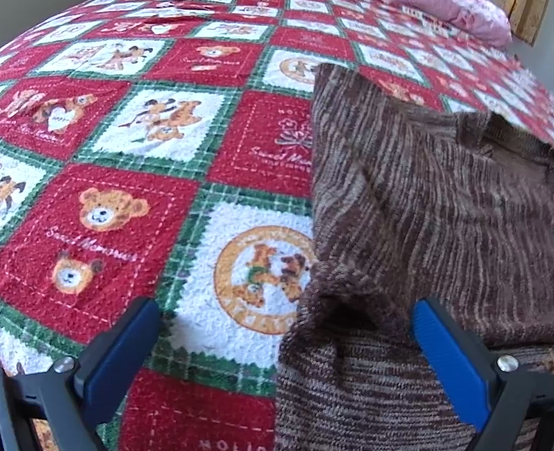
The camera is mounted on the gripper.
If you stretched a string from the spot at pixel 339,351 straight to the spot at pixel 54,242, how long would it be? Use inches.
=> Best guess: 5.5 in.
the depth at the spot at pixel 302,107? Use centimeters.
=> 20.7 cm, roughly.
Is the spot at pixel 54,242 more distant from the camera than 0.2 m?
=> No.
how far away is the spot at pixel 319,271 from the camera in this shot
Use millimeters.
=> Its depth is about 107 mm.
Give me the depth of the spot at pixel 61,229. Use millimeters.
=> I'd say 124 mm.
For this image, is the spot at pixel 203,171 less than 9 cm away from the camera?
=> No.
